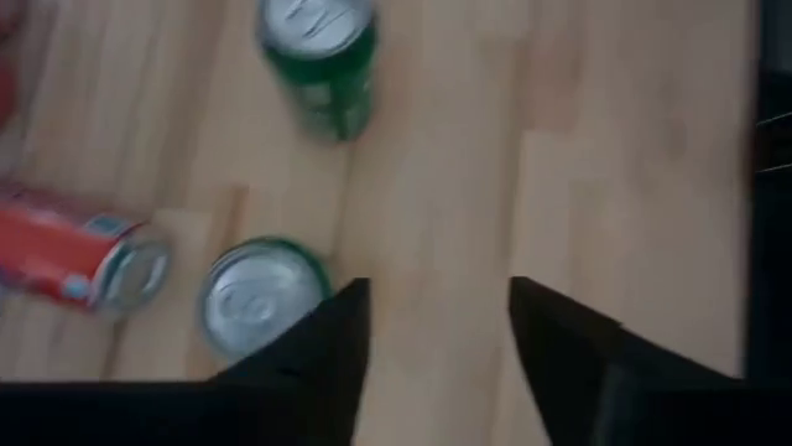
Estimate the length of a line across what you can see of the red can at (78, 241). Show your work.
Actual size ≈ 6.1 cm
Endpoints: (61, 303), (89, 205)
Size in pixels = √((89 - 61)² + (303 - 205)²) = 102 px
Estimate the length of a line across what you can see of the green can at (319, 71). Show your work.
Actual size ≈ 4.9 cm
Endpoints: (276, 71), (370, 71)
Size in pixels = 370 - 276 = 94 px
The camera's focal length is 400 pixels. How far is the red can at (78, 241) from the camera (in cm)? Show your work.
Depth = focal length × actual size / size in pixels = 400 × 6.1 / 102 = 23.9 cm
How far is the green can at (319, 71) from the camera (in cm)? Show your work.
Depth = focal length × actual size / size in pixels = 400 × 4.9 / 94 = 20.9 cm
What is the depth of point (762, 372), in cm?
32.5
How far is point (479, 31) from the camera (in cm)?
33.5
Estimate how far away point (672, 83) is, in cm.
34.7
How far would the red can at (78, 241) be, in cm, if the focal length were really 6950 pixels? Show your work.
Depth = focal length × actual size / size in pixels = 6950 × 6.1 / 102 = 415.6 cm
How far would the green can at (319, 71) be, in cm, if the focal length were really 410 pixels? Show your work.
Depth = focal length × actual size / size in pixels = 410 × 4.9 / 94 = 21.4 cm
